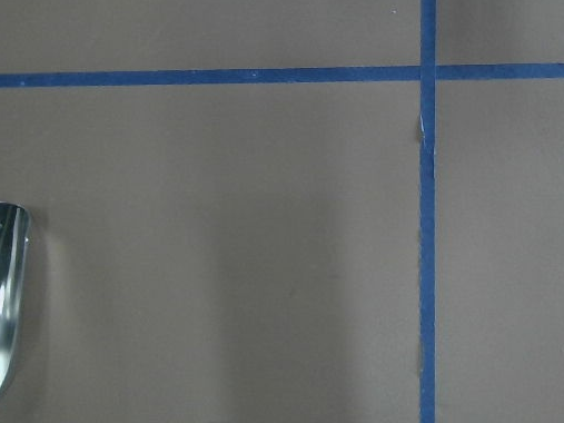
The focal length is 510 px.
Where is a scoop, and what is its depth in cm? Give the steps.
Position in the image: (1, 299)
Endpoints: (9, 203), (9, 379)
Size in the image = 379 − 203 = 176 px
Real size ≈ 12.3 cm
Distance from the camera = focal length × real size / size in the image = 510 × 12.3 / 176 = 35.6 cm
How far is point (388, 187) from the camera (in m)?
0.348
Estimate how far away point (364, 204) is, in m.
0.350
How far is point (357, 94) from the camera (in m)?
0.349
